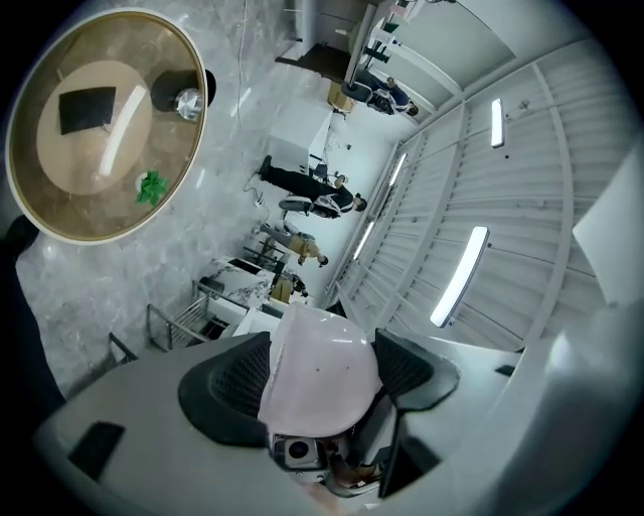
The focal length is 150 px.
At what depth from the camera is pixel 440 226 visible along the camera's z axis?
2179 mm

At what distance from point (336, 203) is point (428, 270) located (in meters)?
1.782

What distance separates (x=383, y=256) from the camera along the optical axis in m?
3.585

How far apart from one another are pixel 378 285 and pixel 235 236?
2989 millimetres

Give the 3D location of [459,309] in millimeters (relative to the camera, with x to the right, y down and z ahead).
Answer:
(1611, 610, 1388)

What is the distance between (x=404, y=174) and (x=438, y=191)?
160.2 cm

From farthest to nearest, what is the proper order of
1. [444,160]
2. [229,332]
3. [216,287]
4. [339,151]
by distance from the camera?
[339,151] → [444,160] → [216,287] → [229,332]

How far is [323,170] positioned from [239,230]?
2.745 m

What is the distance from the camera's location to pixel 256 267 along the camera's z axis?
6.998 ft

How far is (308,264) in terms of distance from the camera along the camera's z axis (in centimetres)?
516.3

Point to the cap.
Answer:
(319, 369)

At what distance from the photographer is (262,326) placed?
1.793 m

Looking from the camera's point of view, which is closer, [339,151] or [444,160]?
[444,160]

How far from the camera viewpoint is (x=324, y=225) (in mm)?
4959

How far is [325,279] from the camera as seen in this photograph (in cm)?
535.6

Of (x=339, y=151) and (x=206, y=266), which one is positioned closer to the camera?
(x=206, y=266)

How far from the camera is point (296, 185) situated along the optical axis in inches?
81.57

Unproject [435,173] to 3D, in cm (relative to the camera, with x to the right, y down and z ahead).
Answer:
(248.1, -186.7, 265.5)
